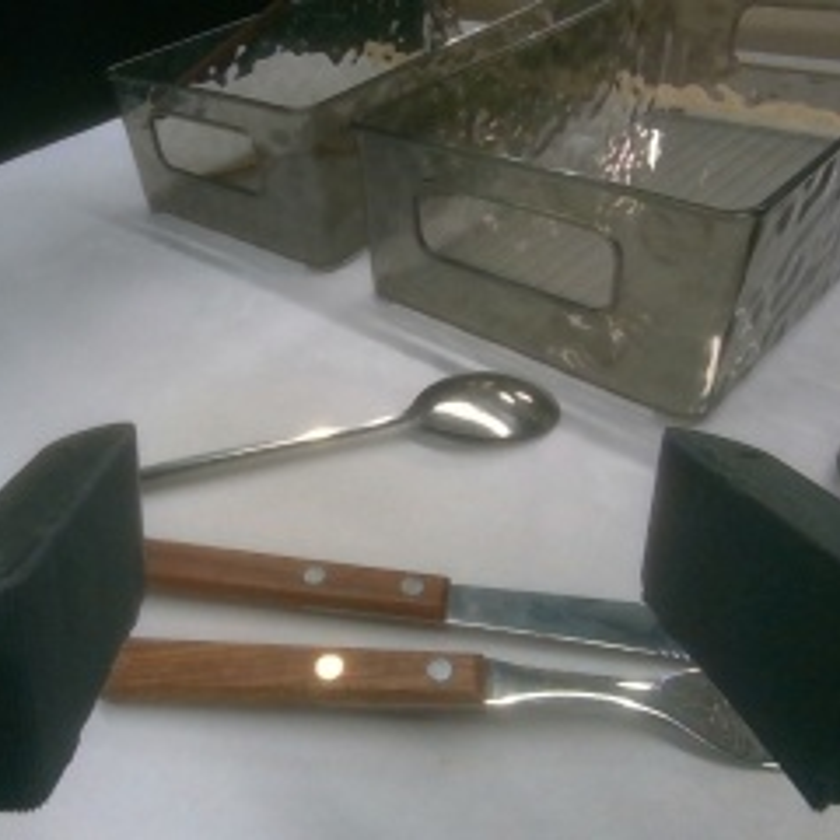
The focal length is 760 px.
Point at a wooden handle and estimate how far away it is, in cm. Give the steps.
Position in the image: (169, 673)
Opposite edges: (295, 706), (296, 650)
Size in the image = √((296 - 295)² + (706 - 650)²) = 56 px
Real size ≈ 1.3 cm
Distance from the camera = focal length × real size / size in the image = 760 × 1.3 / 56 = 17.6 cm
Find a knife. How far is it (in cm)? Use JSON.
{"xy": [187, 568], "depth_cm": 22.0}
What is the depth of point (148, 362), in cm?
32.2
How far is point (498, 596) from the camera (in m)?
0.205
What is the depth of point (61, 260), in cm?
40.4
